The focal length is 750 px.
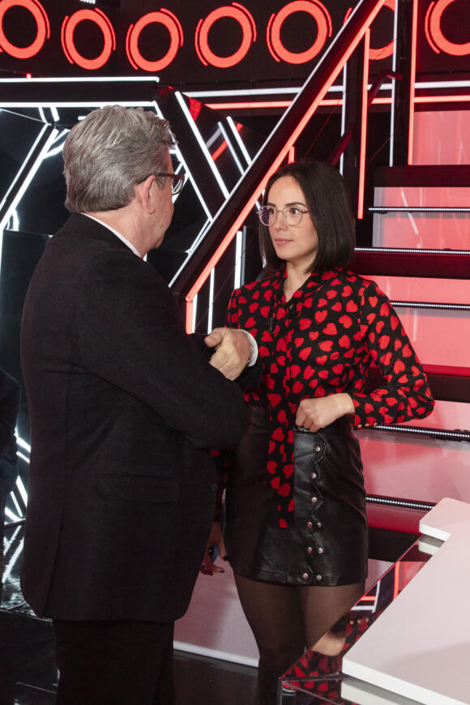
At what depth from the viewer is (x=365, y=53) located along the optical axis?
3.79 m

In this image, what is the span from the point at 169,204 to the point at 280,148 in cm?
156

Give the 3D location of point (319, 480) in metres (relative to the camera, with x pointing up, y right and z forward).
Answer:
(-0.31, 0.21, 1.82)

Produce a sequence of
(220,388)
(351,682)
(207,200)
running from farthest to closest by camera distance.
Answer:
1. (207,200)
2. (220,388)
3. (351,682)

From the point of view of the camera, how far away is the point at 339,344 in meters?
1.86

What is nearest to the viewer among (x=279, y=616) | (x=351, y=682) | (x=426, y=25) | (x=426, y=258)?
(x=351, y=682)

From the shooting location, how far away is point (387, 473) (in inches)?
110

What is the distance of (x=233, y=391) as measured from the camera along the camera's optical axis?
4.82 feet

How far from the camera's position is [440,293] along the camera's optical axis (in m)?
3.31

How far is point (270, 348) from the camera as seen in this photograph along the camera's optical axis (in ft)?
6.40

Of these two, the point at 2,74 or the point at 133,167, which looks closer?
the point at 133,167

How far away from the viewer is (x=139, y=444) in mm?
1437

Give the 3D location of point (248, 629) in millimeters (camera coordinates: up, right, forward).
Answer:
(-1109, 54, 3004)

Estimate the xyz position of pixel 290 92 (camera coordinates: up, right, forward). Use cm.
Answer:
(236, 50, 682)

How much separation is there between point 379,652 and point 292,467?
0.99 metres

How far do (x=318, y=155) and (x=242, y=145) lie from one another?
1.77ft

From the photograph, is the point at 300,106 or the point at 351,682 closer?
the point at 351,682

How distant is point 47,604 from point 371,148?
3.05m

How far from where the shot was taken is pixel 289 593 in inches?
74.2

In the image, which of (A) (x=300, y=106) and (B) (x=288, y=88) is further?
(B) (x=288, y=88)

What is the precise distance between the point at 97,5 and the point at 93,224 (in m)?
6.83

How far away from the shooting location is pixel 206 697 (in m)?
2.77

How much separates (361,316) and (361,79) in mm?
2292
